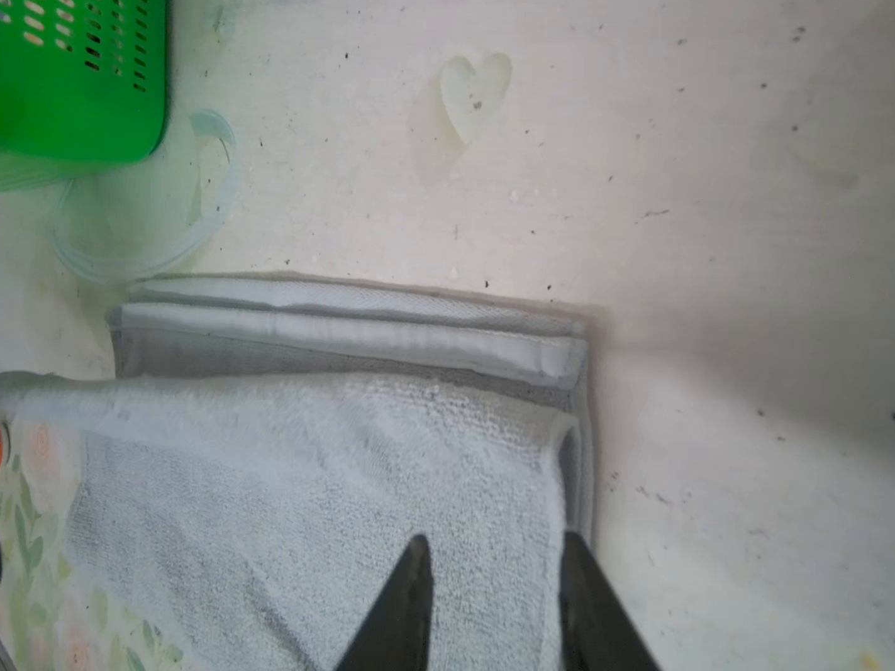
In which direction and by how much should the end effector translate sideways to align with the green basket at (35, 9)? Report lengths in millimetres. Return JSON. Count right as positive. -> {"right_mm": -227}
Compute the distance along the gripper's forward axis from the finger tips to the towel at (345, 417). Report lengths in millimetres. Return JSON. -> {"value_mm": 74}
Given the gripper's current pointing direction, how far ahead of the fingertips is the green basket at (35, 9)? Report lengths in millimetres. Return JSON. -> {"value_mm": 195}
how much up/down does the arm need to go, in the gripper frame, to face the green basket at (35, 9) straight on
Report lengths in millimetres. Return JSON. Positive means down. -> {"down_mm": -121}
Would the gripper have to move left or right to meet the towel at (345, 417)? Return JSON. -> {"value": "left"}
